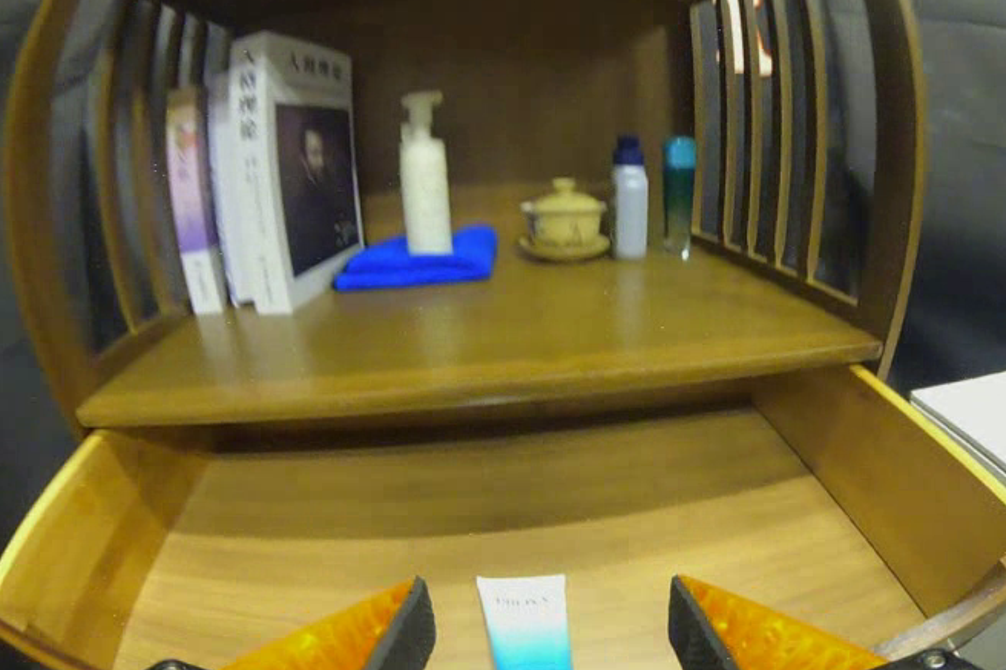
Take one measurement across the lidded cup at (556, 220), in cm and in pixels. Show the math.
Actual size ≈ 7.3 cm
Opposite edges: (525, 220), (603, 220)
Size in the image = 603 − 525 = 78 px
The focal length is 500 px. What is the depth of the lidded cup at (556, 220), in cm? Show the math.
Distance = focal length × actual size / size in the image = 500 × 7.3 / 78 = 46.8 cm
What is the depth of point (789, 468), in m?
0.346
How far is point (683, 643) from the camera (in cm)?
11.6
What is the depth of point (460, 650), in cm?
22.5
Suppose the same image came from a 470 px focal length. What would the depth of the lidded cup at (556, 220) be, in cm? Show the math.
Distance = focal length × actual size / size in the image = 470 × 7.3 / 78 = 44.0 cm
